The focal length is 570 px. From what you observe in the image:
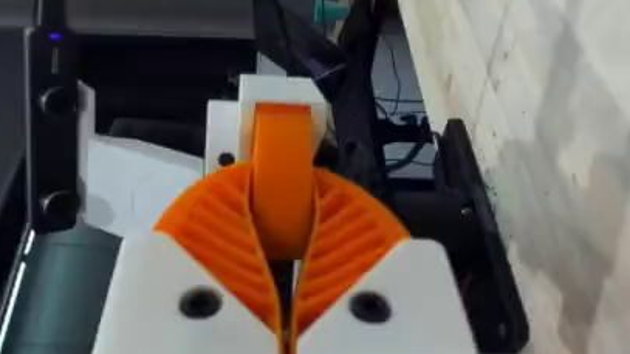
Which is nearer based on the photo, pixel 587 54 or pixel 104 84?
pixel 587 54

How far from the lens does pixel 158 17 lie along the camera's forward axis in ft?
9.333

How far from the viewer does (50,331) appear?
7.899ft

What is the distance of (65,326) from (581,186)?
2537mm

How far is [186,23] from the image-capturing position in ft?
9.455

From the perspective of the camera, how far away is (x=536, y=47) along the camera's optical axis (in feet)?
1.193

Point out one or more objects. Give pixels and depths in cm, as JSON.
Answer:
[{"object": "small orange ribbed wedge", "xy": [285, 170], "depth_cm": 15.9}]

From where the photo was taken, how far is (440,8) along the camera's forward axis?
0.563m

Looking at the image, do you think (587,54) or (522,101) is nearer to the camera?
(587,54)

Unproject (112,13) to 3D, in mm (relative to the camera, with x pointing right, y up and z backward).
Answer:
(-1050, 850, -2816)

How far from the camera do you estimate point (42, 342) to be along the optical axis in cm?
238.0

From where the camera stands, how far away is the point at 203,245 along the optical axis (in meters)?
0.133

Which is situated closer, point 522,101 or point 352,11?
point 522,101

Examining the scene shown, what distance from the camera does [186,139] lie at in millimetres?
367

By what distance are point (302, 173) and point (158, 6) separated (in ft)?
9.482

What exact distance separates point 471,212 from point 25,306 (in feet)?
8.202

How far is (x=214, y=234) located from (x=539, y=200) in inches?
10.74

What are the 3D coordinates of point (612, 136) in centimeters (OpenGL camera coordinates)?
(14.4, 2.0, -28.8)
